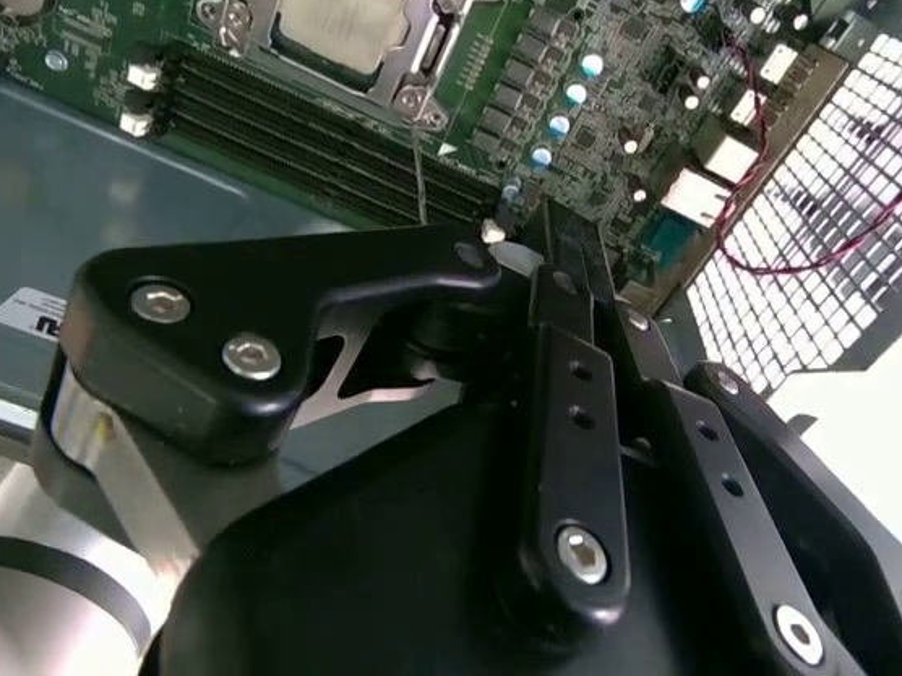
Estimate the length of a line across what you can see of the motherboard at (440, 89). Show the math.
Actual size ≈ 28.3 cm
Opposite edges: (38, 89), (742, 89)
Size in pixels = 742 - 38 = 704 px
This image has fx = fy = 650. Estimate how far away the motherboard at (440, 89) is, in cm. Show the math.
Depth = focal length × actual size / size in pixels = 650 × 28.3 / 704 = 26.1 cm
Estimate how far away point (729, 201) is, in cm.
24.3
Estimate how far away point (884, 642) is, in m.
0.076
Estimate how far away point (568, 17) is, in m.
0.239
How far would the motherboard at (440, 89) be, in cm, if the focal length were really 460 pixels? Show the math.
Depth = focal length × actual size / size in pixels = 460 × 28.3 / 704 = 18.5 cm
